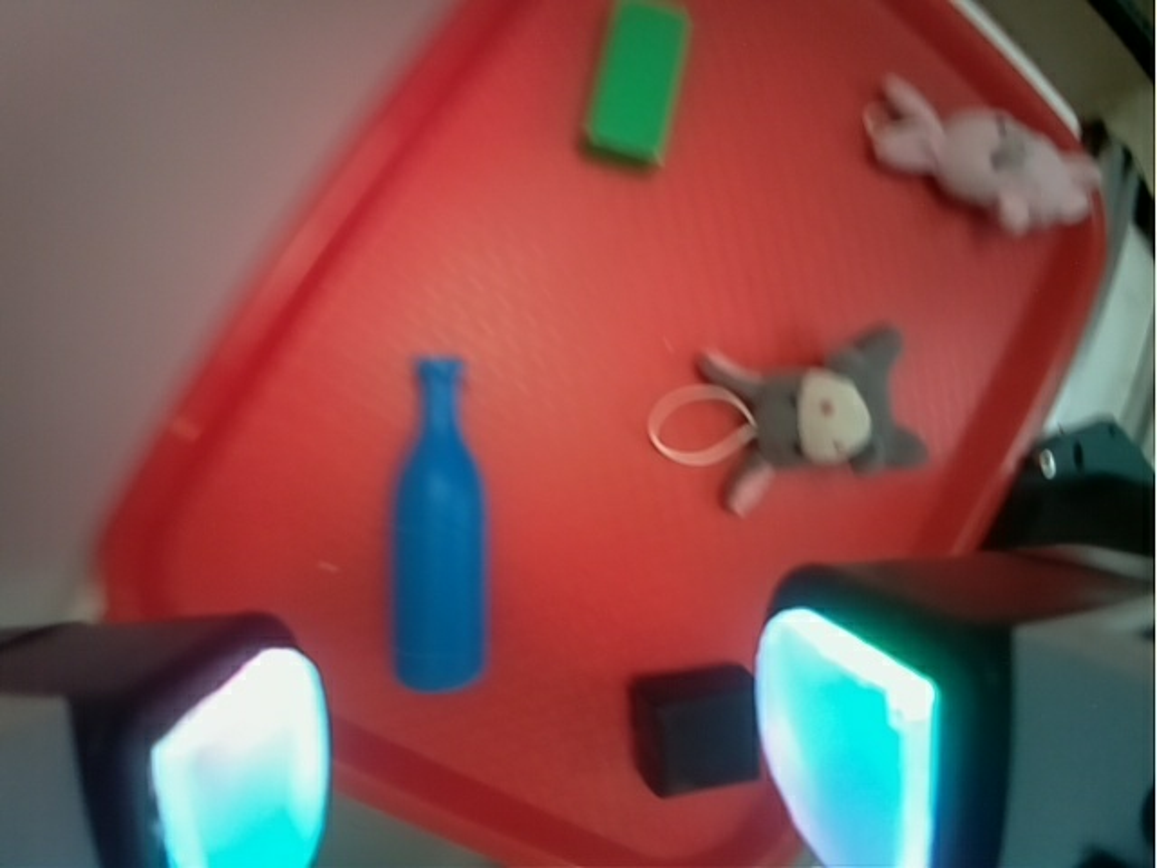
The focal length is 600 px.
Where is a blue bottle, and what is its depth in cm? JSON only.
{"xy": [442, 532], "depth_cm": 18.9}
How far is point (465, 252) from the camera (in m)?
0.214
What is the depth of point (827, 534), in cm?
25.2
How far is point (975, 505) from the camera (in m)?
0.255
